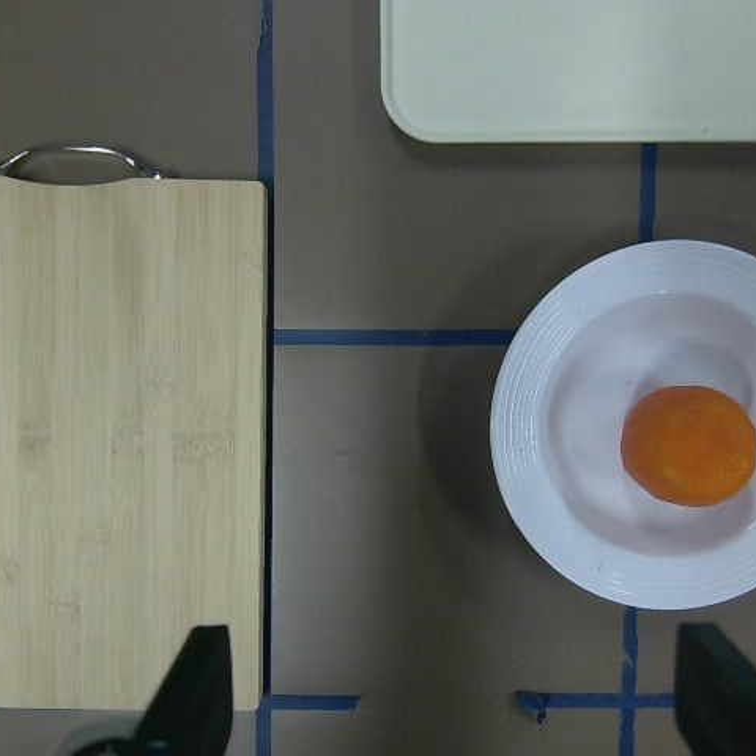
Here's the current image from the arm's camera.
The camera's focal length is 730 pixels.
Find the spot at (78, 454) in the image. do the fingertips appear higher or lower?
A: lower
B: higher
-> A
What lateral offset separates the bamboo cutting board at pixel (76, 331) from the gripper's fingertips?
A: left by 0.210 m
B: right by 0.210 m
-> A
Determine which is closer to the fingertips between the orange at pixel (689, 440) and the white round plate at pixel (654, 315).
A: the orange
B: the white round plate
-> A
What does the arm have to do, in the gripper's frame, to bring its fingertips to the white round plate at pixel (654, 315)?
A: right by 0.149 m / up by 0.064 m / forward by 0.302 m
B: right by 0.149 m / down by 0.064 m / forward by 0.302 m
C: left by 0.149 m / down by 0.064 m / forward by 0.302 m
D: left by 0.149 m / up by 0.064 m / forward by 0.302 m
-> A
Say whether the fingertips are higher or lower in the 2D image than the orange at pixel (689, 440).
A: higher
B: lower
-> B
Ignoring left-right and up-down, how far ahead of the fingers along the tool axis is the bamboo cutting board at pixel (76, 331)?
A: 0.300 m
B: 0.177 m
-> A
